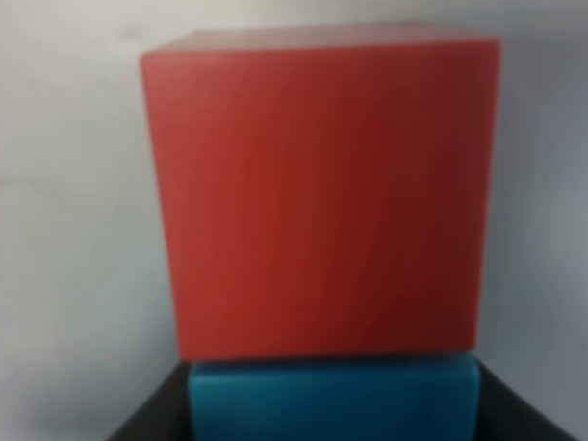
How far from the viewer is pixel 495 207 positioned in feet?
0.46

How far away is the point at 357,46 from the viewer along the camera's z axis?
0.08 m

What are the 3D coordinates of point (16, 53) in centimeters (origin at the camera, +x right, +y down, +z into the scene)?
(-5.7, -3.4, 12.2)

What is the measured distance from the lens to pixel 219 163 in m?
0.09

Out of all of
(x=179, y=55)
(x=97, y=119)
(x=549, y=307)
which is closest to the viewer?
(x=179, y=55)

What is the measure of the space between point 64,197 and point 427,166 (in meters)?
0.08

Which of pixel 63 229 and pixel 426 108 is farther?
pixel 63 229

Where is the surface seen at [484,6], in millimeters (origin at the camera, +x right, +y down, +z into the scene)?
(40, -45, 125)

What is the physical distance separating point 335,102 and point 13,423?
0.409 feet

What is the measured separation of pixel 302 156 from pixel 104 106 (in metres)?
0.06

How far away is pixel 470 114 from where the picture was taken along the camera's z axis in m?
0.09

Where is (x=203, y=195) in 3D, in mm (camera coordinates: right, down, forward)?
(-14, -4, 90)

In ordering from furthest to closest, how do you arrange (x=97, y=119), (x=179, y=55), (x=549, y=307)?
(x=549, y=307) > (x=97, y=119) > (x=179, y=55)

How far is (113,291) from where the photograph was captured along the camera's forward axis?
14.1 cm

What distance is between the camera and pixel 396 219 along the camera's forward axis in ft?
0.30

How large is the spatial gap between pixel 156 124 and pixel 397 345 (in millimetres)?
53

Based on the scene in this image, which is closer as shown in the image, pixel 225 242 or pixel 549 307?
pixel 225 242

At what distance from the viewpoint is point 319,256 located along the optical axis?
0.306 ft

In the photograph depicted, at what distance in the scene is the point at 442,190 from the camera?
0.09 metres

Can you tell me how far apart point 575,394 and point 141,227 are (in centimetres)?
9.4

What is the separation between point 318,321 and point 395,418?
25 millimetres

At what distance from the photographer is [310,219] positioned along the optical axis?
91 mm

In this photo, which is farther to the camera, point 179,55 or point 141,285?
point 141,285
